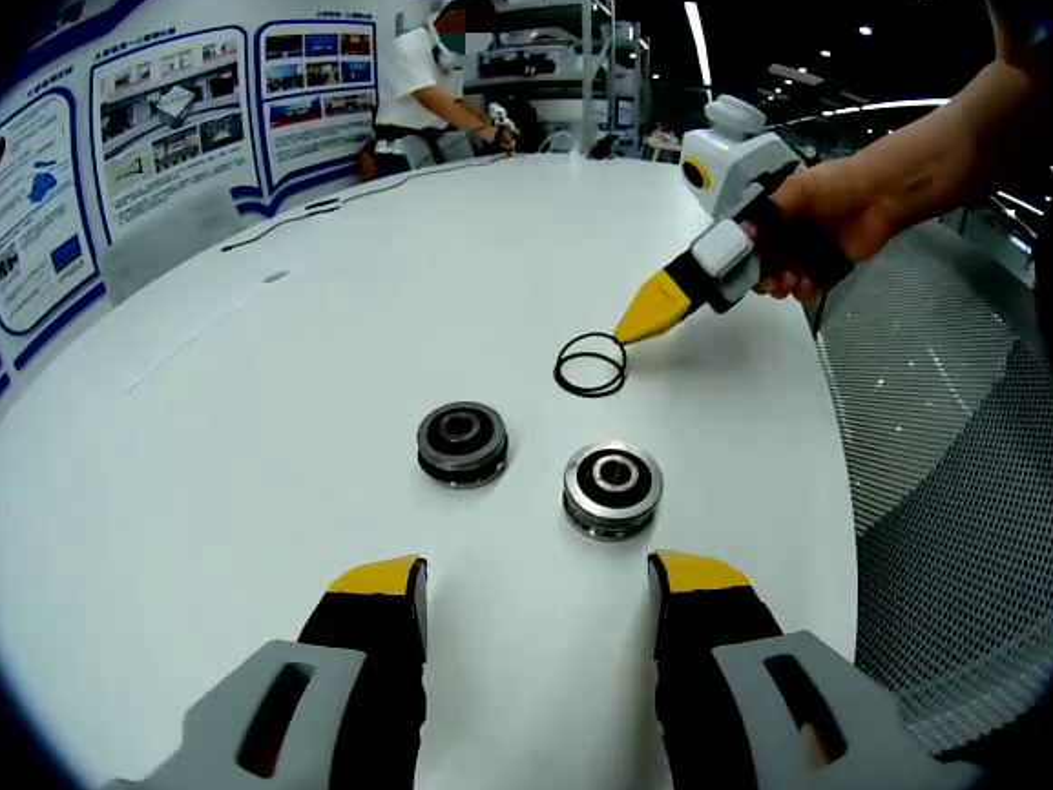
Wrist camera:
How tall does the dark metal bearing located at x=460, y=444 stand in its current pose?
2.1 cm.
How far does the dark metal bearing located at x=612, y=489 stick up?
2.1 cm.
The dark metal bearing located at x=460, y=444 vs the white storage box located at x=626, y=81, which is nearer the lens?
The dark metal bearing.
